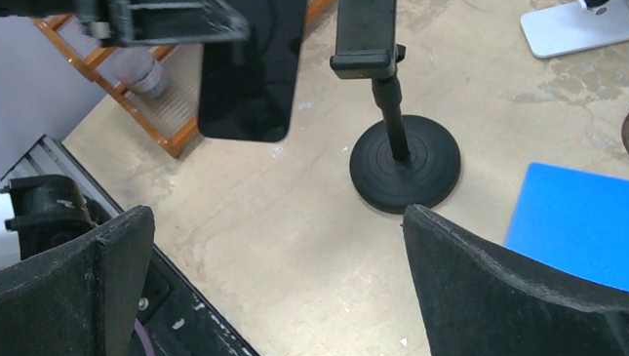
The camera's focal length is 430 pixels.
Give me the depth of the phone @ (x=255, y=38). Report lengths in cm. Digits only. 29.2
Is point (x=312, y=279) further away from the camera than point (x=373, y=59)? Yes.
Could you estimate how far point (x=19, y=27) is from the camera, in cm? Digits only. 55.1
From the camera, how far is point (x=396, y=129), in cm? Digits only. 38.4
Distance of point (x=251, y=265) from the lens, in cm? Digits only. 45.4
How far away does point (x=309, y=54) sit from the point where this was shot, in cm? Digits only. 56.9
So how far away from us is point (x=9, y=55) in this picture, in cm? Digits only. 56.0
